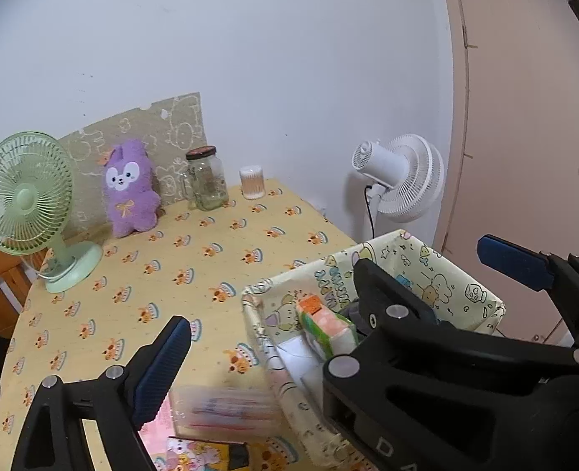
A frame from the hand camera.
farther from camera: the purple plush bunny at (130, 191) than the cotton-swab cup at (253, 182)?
no

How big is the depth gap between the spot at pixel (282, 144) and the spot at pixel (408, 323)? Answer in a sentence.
The extra depth of the spot at pixel (282, 144) over the spot at pixel (408, 323) is 658mm.

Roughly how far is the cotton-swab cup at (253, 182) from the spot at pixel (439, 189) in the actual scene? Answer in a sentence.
Measured point to point, the cotton-swab cup at (253, 182) and the spot at pixel (439, 189) are 512mm apart.

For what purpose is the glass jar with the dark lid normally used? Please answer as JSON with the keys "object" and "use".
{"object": "glass jar", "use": "storing small items or food"}

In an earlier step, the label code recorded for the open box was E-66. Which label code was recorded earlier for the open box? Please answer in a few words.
Label code E-66

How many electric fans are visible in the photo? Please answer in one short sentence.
There are two electric fans visible.

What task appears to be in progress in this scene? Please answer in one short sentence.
The gripper appears to be handling items in the open box on the table.

